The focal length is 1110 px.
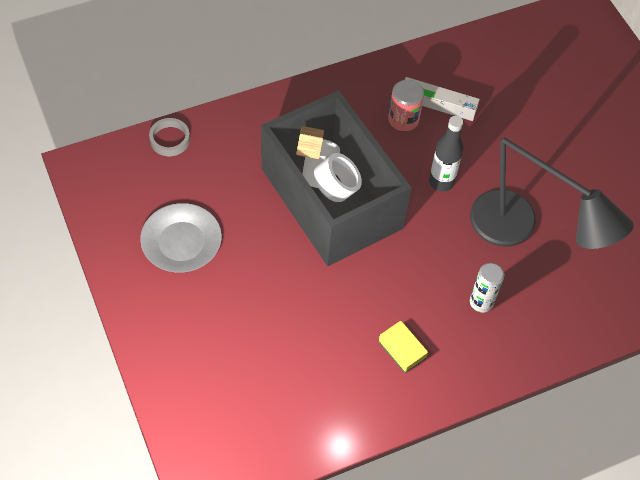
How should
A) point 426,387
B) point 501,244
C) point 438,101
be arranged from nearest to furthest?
point 426,387 → point 501,244 → point 438,101

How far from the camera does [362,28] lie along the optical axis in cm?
385.7

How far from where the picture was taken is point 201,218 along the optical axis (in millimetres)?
2487

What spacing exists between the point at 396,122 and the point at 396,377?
64.3 cm

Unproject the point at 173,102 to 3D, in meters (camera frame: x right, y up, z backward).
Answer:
(-0.484, 0.454, -3.661)

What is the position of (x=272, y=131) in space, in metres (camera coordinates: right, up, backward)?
(-0.105, 0.240, -2.450)

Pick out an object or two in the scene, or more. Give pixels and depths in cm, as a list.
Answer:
- plate (180, 237): 247.0 cm

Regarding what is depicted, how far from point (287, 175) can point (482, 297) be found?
0.50m

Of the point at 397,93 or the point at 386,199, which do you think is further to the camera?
the point at 397,93

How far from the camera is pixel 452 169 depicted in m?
2.49

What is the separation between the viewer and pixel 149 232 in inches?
96.89

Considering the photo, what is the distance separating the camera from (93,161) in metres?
2.57

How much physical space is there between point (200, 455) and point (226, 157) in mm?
726

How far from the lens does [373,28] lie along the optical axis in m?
3.86

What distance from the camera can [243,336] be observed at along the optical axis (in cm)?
235.7

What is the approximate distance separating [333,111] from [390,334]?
0.54 metres

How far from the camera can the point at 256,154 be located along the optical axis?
8.522 ft

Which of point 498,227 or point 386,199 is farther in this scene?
point 498,227
